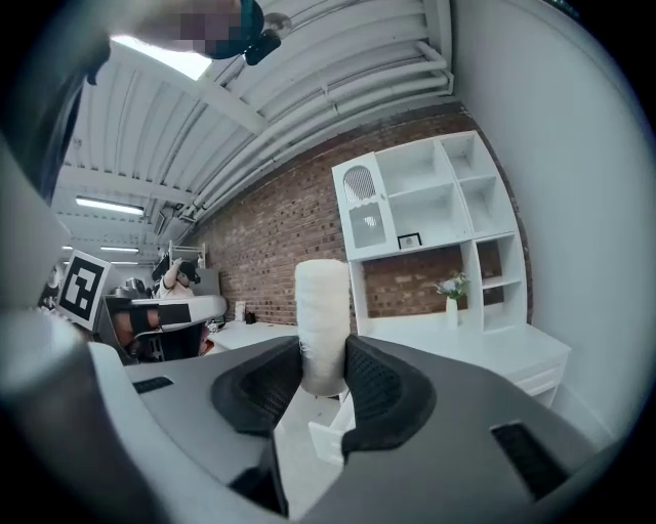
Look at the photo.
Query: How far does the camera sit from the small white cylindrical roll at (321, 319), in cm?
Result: 9.7 cm
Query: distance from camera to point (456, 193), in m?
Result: 0.666 m
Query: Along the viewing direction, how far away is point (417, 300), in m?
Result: 0.980 m
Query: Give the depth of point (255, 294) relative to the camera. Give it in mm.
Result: 1723 mm
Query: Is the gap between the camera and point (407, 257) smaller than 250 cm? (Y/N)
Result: Y
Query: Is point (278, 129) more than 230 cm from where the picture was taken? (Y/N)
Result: N
